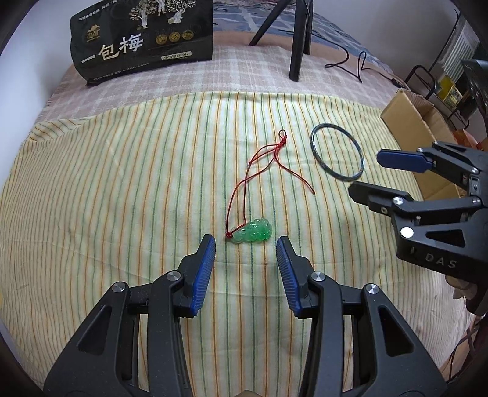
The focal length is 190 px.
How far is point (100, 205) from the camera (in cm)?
12.7
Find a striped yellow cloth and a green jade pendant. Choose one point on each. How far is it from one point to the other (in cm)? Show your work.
Striped yellow cloth: pixel (109, 197), depth ~ 13.1 cm
Green jade pendant: pixel (258, 229), depth ~ 13.5 cm
Difference in the image plane ~ 12.8 cm
Depth difference = 13.5 - 13.1 = 0.4 cm
Straight-line distance = sqrt(difference in the image plane**2 + depth difference**2) = sqrt(12.8**2 + 0.4**2) = 12.8 cm
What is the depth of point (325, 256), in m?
0.133
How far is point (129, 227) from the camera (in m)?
0.124
